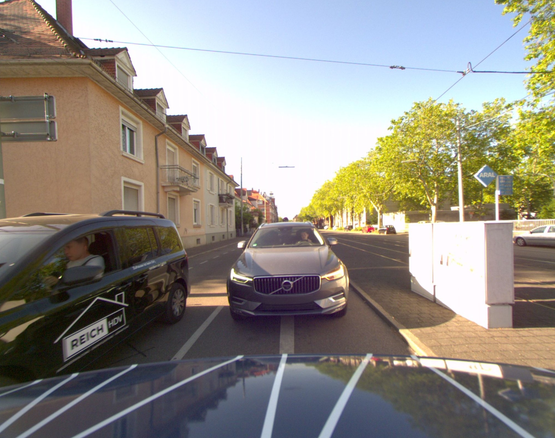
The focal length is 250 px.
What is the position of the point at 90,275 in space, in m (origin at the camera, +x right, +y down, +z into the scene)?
(-2.16, 0.65, 2.94)

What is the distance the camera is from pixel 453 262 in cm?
370

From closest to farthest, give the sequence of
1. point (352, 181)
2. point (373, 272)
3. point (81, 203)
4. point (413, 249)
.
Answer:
point (413, 249)
point (373, 272)
point (81, 203)
point (352, 181)

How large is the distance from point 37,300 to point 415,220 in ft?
159

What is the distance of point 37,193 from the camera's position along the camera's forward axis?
31.3 ft

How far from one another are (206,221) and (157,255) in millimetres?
19278

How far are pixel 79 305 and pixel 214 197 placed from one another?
2392 cm

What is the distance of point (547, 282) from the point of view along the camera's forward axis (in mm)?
5867

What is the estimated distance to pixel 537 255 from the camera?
36.8 feet

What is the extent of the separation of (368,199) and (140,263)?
57.1 metres

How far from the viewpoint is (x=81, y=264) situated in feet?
9.89

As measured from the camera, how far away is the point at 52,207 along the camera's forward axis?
952cm

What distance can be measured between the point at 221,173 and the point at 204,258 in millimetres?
13943

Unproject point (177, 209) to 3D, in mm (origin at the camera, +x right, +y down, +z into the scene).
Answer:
(-6612, -625, 16981)

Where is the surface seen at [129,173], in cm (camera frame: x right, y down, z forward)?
(-684, -210, 1193)

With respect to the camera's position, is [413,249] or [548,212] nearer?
[413,249]

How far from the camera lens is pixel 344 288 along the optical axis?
141 inches

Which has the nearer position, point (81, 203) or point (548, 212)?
point (81, 203)

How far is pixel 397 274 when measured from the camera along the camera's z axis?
7.10 m

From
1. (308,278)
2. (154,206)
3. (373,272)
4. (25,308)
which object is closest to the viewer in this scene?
(25,308)

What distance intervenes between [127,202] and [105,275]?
34.1 feet

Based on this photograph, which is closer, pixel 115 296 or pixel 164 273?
pixel 115 296

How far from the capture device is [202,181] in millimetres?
21975
